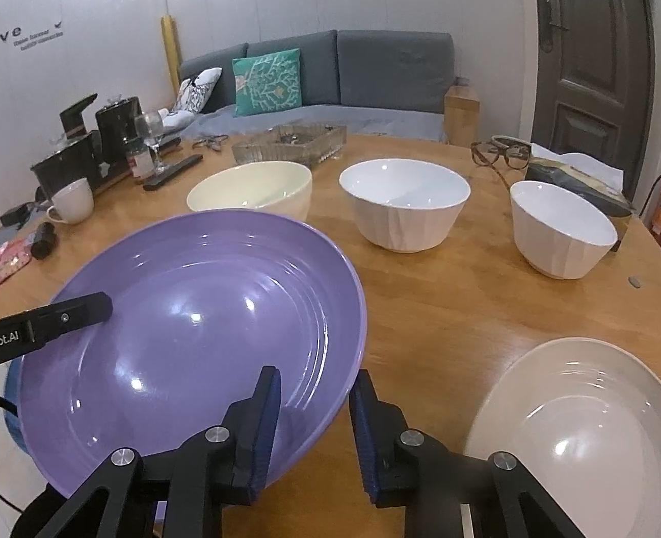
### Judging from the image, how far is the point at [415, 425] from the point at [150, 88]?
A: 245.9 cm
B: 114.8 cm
A

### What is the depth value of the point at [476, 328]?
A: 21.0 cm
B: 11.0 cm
A

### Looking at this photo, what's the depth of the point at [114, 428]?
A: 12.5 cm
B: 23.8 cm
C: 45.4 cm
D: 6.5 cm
A

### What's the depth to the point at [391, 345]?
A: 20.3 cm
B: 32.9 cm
A

